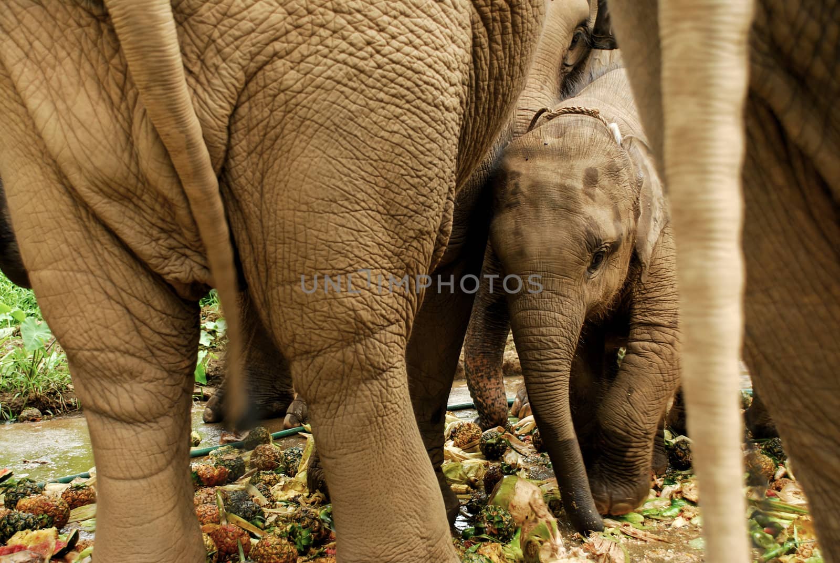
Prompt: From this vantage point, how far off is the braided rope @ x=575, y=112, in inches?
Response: 128.2 inches.

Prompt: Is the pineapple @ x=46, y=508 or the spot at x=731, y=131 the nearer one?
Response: The spot at x=731, y=131.

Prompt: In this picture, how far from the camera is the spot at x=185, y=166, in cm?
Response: 219.1 centimetres.

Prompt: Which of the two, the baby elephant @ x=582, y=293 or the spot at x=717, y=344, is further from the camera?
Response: The baby elephant @ x=582, y=293.

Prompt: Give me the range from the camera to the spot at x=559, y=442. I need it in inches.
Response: 120.3 inches.

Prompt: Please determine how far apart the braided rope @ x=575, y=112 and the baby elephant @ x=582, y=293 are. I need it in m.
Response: 0.490 metres.

